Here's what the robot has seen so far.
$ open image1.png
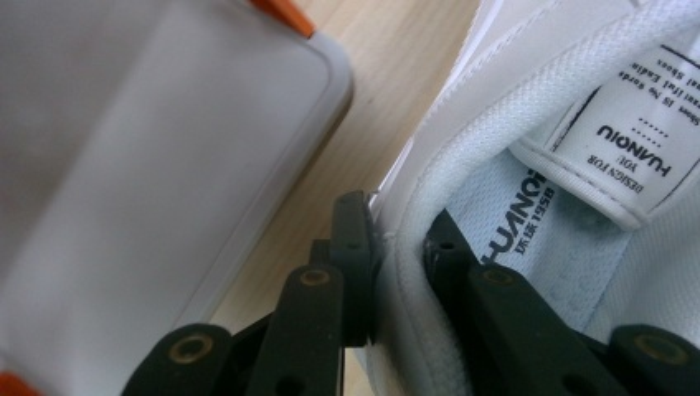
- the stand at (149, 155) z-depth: 188 mm
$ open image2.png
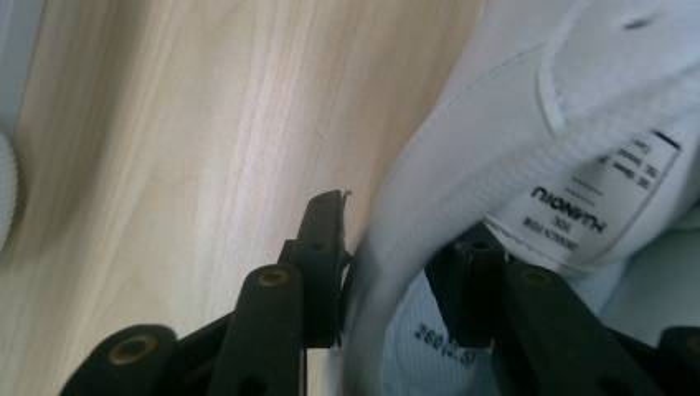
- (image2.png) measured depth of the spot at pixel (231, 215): 159 mm
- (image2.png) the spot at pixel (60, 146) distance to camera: 156 mm
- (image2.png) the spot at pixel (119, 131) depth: 156 mm
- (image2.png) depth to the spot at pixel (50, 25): 153 mm
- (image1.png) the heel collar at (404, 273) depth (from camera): 83 mm
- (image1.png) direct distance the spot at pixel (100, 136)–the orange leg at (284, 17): 117 mm
